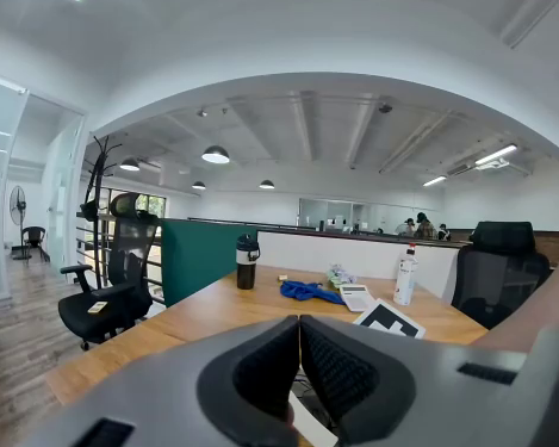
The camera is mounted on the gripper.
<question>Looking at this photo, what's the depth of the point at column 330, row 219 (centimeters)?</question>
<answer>543.0</answer>
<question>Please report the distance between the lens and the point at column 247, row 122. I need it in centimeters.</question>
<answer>372.2</answer>
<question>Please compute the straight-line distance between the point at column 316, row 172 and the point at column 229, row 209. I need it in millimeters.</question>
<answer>3111</answer>
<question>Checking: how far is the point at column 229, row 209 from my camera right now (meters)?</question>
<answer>5.971</answer>
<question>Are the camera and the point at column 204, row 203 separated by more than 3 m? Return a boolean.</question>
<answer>true</answer>
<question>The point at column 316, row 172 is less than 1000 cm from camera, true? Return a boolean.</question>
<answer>true</answer>
